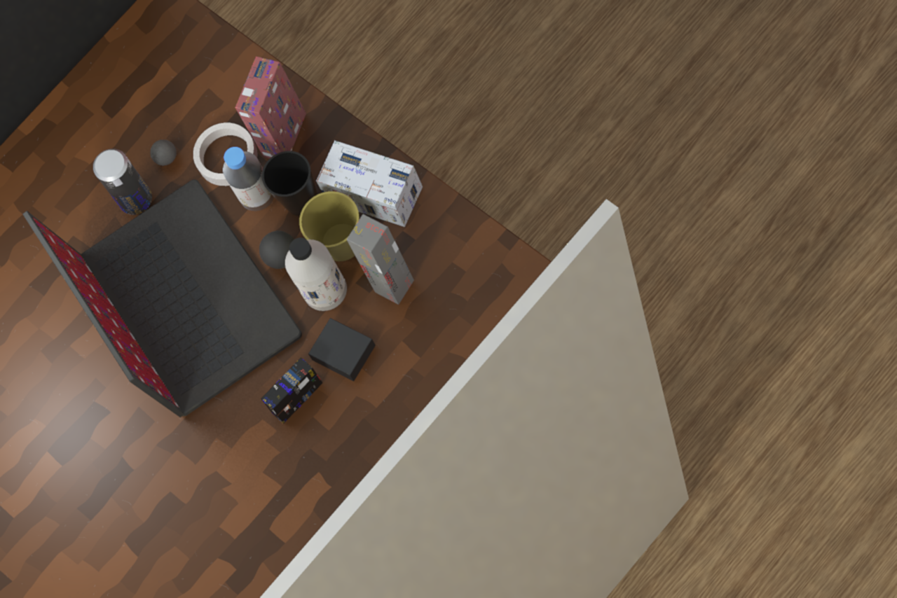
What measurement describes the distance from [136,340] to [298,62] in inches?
52.09

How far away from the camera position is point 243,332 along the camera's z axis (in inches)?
129.89

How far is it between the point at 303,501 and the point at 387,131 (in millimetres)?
1378

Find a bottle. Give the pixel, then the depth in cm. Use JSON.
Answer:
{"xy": [246, 178], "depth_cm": 328.8}

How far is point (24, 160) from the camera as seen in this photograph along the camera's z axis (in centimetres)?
348.1

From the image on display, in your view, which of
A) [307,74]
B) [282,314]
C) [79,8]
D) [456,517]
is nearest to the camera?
[456,517]

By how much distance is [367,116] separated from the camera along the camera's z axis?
14.590ft

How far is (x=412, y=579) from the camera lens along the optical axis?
10.097 ft

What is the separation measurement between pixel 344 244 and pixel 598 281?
18.50 inches

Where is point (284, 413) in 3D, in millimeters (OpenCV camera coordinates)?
(-238, 166, 3227)

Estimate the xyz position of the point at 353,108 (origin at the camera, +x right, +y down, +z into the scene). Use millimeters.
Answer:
(-190, -382, 4459)

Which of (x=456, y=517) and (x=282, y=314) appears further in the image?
(x=282, y=314)

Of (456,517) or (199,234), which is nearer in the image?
(456,517)

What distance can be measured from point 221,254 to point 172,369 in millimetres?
192

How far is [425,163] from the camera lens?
438.8 centimetres

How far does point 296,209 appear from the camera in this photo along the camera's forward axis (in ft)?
10.940

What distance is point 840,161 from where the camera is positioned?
4.244 meters

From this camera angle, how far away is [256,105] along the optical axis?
3.248 metres

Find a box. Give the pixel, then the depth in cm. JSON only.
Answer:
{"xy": [342, 349], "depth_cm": 324.4}
